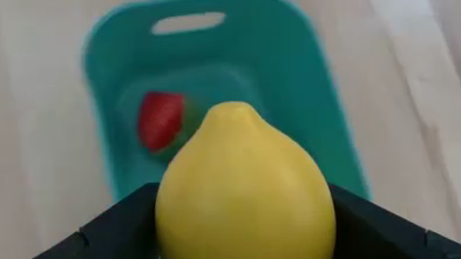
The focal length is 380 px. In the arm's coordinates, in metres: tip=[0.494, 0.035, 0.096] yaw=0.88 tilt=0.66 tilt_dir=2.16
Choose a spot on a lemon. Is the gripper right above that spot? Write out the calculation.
Lemon: at (243, 215)
Going straight down, the gripper lands at: (243, 203)
Error right in the picture ≈ -0.008 m
Error up in the picture ≈ -0.006 m
Picture right, in the arm's axes = (cos(yaw), sin(yaw)) = (cos(0.88), sin(0.88)) = (0.637, 0.771)
Picture up, in the arm's axes = (-sin(yaw), cos(yaw)) = (-0.771, 0.637)
Move = error right × picture right + error up × picture up = -0.008 × (0.637, 0.771) + (-0.006) × (-0.771, 0.637) = (0.000, -0.010) m
Target = tip + move = (0.494, 0.035) + (0.000, -0.010) = (0.494, 0.025) m
Distance to move = √(0.000² + (-0.010)²) = 0.010 m
Lined up (within 0.02 m)? 0.010 < 0.02, so yes
